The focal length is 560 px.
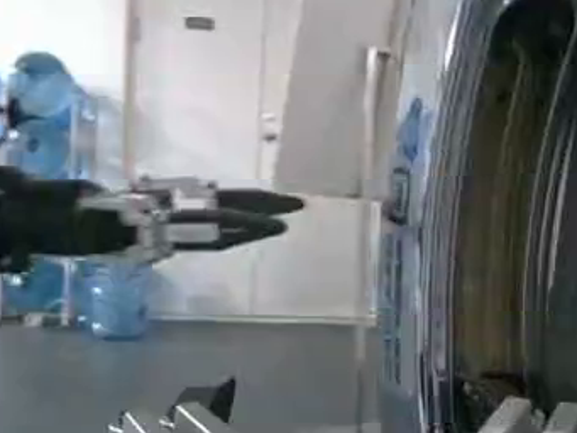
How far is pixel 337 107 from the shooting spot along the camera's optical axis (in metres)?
1.416

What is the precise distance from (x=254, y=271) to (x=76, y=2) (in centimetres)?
180.2

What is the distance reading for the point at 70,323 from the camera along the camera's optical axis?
8.907ft

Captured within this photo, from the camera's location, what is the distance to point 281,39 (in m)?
3.515

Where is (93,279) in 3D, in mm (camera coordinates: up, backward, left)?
(-295, -2610, 890)

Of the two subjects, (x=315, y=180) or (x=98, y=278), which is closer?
(x=315, y=180)

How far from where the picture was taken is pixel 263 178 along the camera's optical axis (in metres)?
3.497

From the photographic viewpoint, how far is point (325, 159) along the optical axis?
1.433 meters

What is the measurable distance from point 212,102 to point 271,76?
39.5 cm

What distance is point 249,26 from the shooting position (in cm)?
348.4

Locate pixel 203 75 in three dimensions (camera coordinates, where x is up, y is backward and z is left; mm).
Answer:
(833, -3441, 498)

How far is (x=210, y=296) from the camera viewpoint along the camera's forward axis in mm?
3387

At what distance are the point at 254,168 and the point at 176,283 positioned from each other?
0.838 metres

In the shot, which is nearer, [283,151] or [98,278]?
[283,151]

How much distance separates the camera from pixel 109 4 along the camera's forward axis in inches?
129.00

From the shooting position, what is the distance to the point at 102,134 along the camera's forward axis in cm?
327.8

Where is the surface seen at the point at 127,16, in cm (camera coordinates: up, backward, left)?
(113.3, -332.8, 90.9)

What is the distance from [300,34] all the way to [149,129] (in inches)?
86.39

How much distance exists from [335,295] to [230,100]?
1355 millimetres

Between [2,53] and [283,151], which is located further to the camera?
[2,53]

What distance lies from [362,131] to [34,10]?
8.285ft
